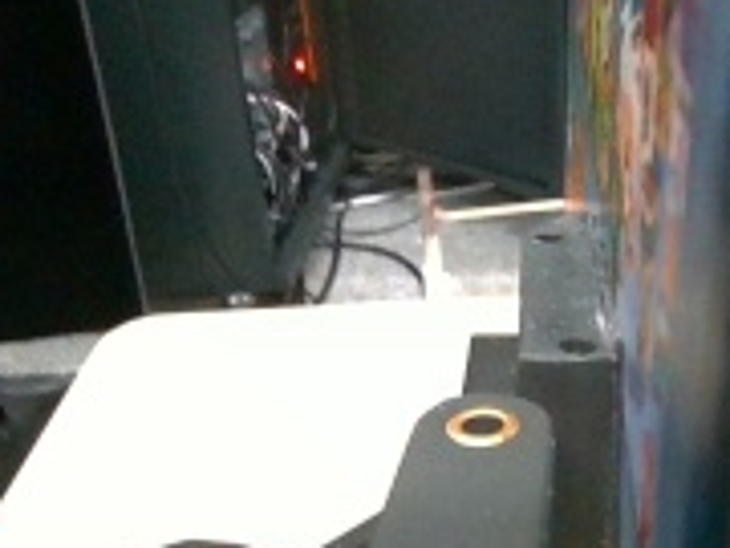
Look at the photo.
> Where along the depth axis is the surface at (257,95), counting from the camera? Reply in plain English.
The camera is 1.67 meters from the surface at (257,95).
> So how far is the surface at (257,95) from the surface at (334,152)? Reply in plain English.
That's roughly 0.29 meters.
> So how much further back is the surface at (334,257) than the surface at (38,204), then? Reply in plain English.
Estimated 0.50 meters.
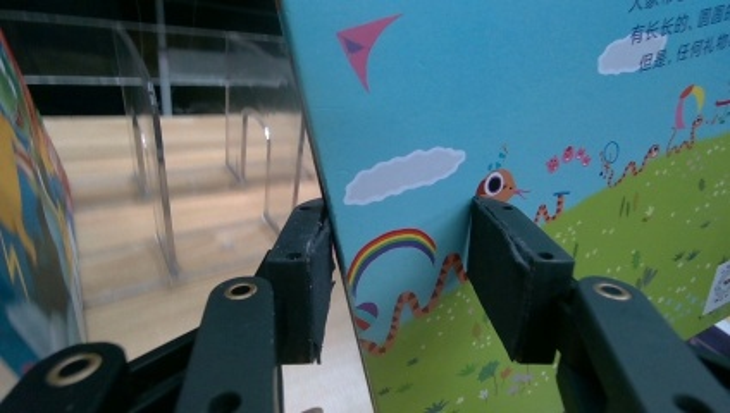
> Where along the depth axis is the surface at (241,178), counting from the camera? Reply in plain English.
The camera is 0.35 meters from the surface at (241,178).
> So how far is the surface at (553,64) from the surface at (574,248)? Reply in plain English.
That's roughly 0.06 meters.
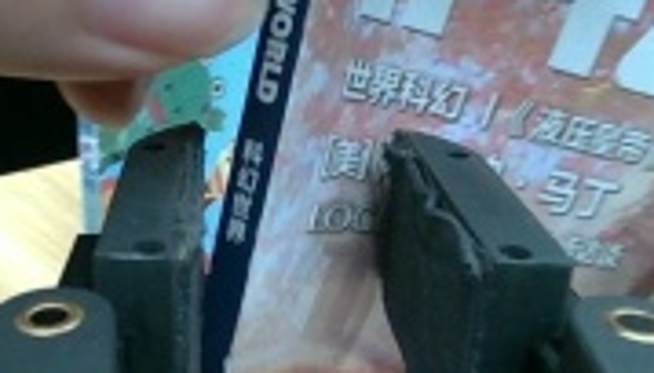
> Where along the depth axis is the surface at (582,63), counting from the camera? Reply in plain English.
The camera is 0.15 meters from the surface at (582,63).
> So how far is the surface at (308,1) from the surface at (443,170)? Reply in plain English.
That's roughly 0.03 meters.
